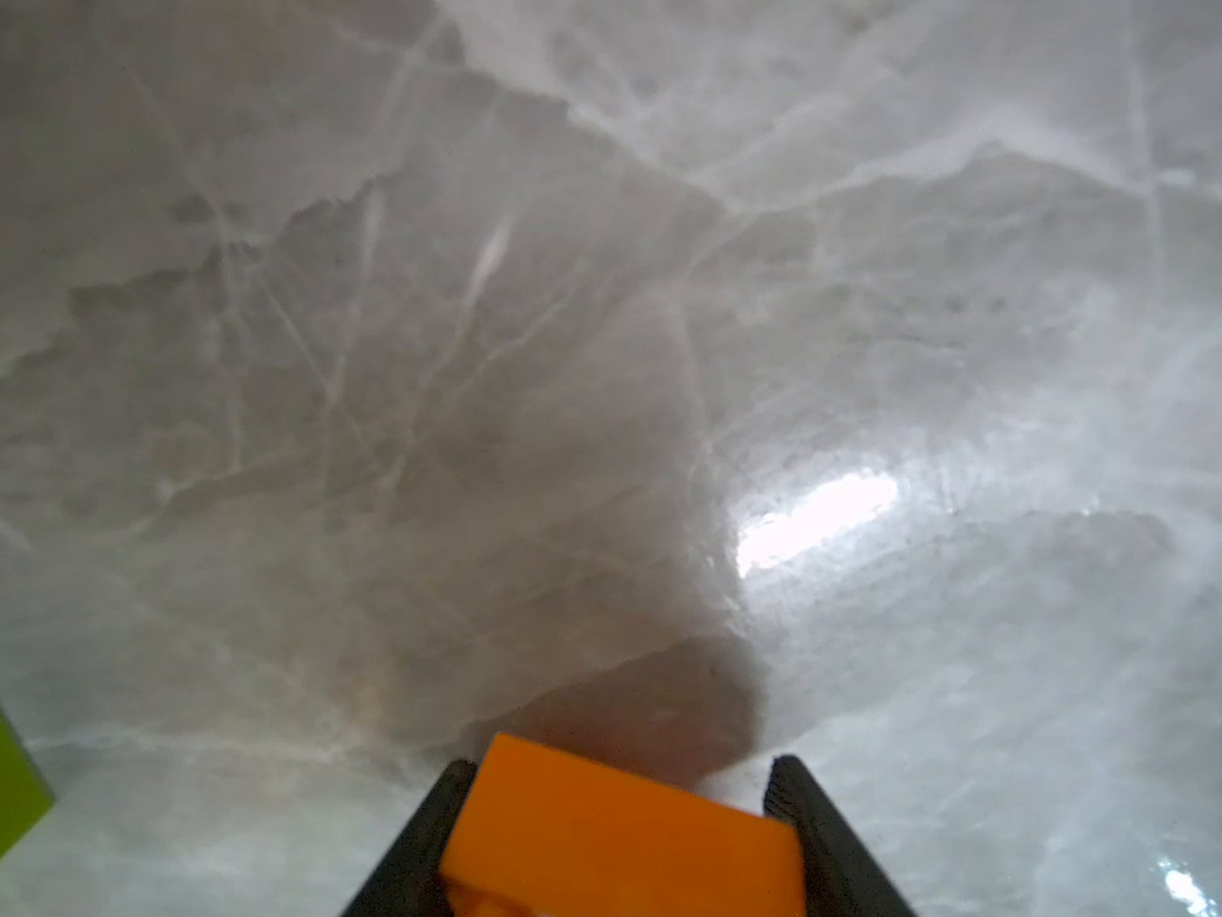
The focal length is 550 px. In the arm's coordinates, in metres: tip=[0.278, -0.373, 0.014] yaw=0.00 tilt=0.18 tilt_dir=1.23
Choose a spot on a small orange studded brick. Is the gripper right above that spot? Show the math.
Small orange studded brick: pixel (619, 854)
Where the gripper would land: (617, 756)
Offset right in the picture ≈ -0.002 m
Offset up in the picture ≈ 0.013 m, ignoring height (the point only appears below the landing spot because of the viewpoint)
Picture right, in the arm's axes = (cos(yaw), sin(yaw)) = (cos(0.00), sin(0.00)) = (1.000, 0.000)
Picture up, in the arm's axes = (-sin(yaw), cos(yaw)) = (0.000, 1.000)
Move = offset right * picture right + offset up * picture up = -0.002 * (1.000, 0.000) + 0.013 * (0.000, 1.000) = (-0.002, 0.013) m
Target = tip + move = (0.278, -0.373) + (-0.002, 0.013) = (0.276, -0.360) m
Distance to move = sqrt((-0.002)^2 + 0.013^2) = 0.013 m
Lined up (within 0.02 m)? 0.013 < 0.02, so yes
